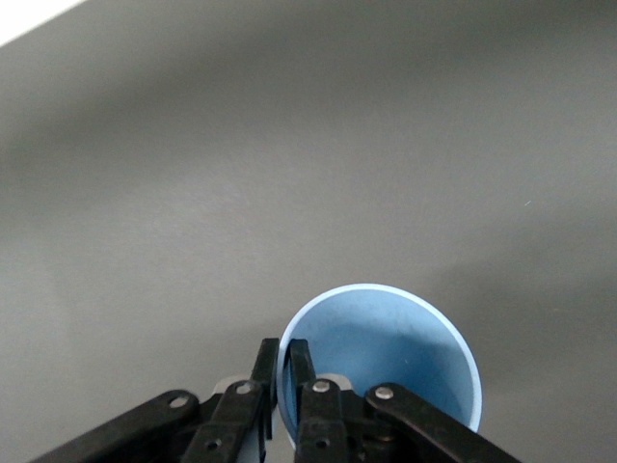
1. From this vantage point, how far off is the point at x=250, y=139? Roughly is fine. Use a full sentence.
The camera is separated from the point at x=250, y=139 by 344 mm.
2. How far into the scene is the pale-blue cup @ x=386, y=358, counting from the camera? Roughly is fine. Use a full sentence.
The pale-blue cup @ x=386, y=358 lies at roughly 193 mm from the camera.
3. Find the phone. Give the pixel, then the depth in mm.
No phone in view, so I can't say.
